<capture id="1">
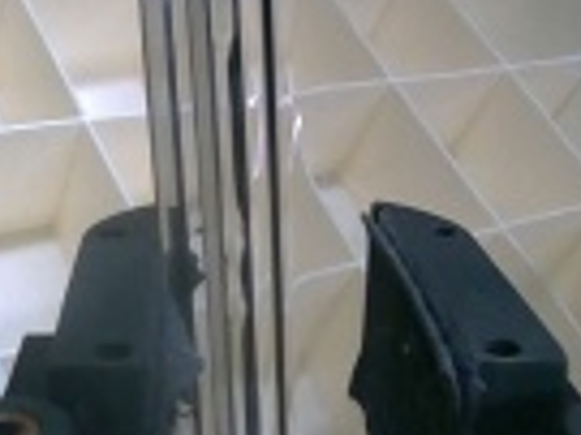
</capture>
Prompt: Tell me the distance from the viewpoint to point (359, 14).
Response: 38.1 centimeters

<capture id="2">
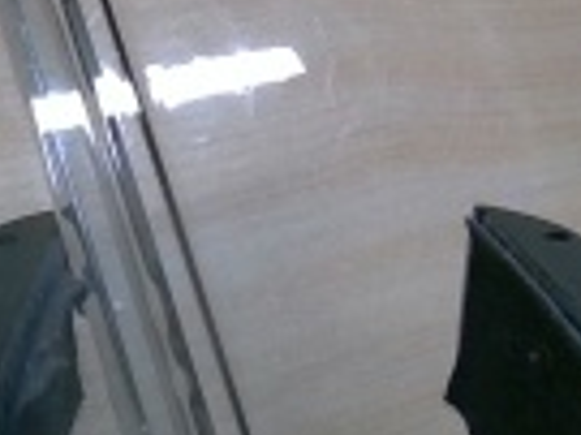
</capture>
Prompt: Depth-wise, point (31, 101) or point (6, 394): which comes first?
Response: point (6, 394)

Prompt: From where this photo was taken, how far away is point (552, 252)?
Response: 8.8 centimeters

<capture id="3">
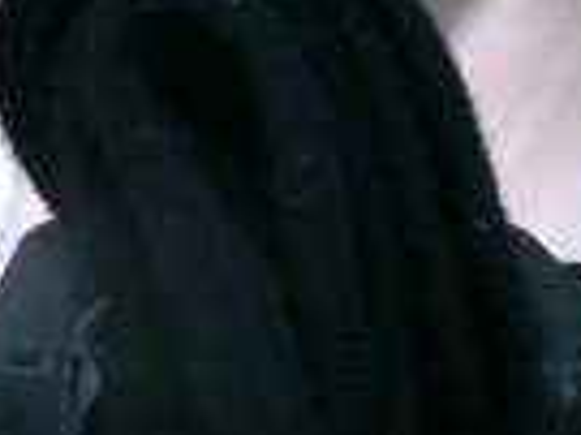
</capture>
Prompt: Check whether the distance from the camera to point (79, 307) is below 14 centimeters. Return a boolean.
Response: true

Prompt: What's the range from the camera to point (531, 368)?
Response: 6.6 centimeters

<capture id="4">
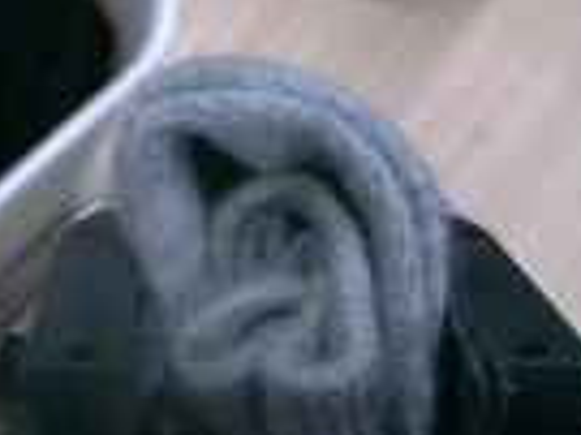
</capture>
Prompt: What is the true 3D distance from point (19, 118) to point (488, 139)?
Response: 16.2 centimeters

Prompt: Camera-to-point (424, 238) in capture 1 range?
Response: 9.9 centimeters

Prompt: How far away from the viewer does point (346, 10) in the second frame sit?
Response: 14.7 centimeters

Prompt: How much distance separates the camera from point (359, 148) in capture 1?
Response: 33.1 centimeters

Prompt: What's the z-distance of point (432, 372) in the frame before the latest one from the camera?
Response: 6.8 centimeters

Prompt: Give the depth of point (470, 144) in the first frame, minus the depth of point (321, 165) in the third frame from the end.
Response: 22.9 centimeters

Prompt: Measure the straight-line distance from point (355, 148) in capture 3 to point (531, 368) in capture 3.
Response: 2.0 centimeters

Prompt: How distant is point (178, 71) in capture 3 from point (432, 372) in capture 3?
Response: 3.0 centimeters

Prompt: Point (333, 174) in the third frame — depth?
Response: 6.7 centimeters

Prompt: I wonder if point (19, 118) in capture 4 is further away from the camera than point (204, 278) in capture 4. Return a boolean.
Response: true

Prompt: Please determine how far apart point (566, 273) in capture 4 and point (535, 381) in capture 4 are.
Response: 21.2 centimeters

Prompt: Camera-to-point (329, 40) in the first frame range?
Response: 35.2 centimeters

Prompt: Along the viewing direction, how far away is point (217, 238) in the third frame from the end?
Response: 12.1 centimeters

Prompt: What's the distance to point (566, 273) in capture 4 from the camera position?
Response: 27.2 centimeters

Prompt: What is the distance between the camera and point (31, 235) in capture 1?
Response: 27.7 centimeters

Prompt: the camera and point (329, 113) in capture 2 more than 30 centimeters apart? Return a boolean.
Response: false

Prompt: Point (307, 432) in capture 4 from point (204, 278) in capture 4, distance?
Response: 1.8 centimeters

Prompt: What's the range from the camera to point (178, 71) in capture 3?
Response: 7.3 centimeters

